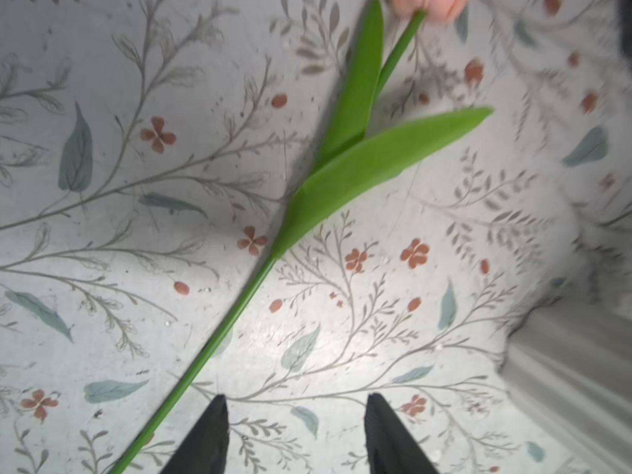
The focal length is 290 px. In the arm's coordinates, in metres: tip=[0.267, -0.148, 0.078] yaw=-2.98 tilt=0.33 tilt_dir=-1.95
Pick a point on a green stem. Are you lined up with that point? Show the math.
Green stem: at (252, 286)
Spot straight below the gripper: (272, 324)
Gap right in the picture ≈ -0.011 m
Gap up in the picture ≈ 0.022 m
Picture right, in the arm's axes = (cos(yaw), sin(yaw)) = (cos(-2.98), sin(-2.98)) = (-0.987, -0.161)
Picture up, in the arm's axes = (-sin(yaw), cos(yaw)) = (0.161, -0.987)
Move = gap right * picture right + gap up * picture up = -0.011 * (-0.987, -0.161) + 0.022 * (0.161, -0.987) = (0.014, -0.020) m
Target = tip + move = (0.267, -0.148) + (0.014, -0.020) = (0.281, -0.168) m
Length of the move = sqrt(0.014^2 + (-0.020)^2) = 0.024 m
Lined up (within 0.02 m)? 0.024 >= 0.02, so no
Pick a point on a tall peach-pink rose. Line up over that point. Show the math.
Tall peach-pink rose: at (444, 12)
Spot straight below the gripper: (272, 324)
Gap right in the picture ≈ 0.081 m
Gap up in the picture ≈ 0.145 m
Picture right, in the arm's axes = (cos(yaw), sin(yaw)) = (cos(-2.98), sin(-2.98)) = (-0.987, -0.161)
Picture up, in the arm's axes = (-sin(yaw), cos(yaw)) = (0.161, -0.987)
Move = gap right * picture right + gap up * picture up = 0.081 * (-0.987, -0.161) + 0.145 * (0.161, -0.987) = (-0.057, -0.156) m
Target = tip + move = (0.267, -0.148) + (-0.057, -0.156) = (0.210, -0.304) m
Length of the move = sqrt((-0.057)^2 + (-0.156)^2) = 0.166 m
Lined up to begin with (within 0.02 m)? 0.166 >= 0.02, so no
